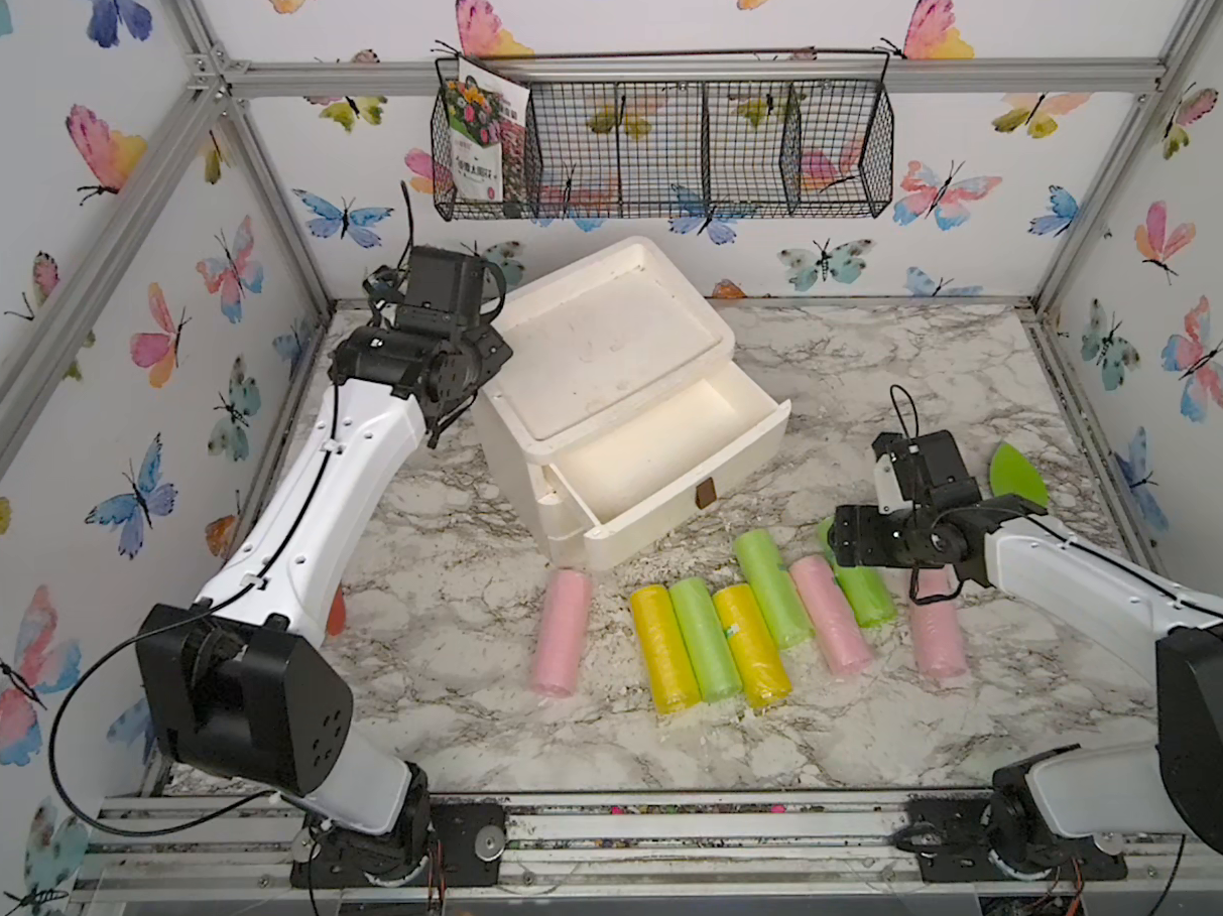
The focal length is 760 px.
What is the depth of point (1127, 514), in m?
1.040
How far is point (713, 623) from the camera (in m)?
0.863
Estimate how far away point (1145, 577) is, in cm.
52.7
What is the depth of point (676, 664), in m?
0.836
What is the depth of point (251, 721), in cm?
42.3
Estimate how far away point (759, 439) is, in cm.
79.7
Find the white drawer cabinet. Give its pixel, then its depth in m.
(620, 392), 0.812 m
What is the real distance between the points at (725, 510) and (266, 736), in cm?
65.2
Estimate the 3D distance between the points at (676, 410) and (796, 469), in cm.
24.4
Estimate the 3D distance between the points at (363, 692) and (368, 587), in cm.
12.5
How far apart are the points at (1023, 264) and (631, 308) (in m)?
0.692
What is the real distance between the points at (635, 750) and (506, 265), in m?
0.736
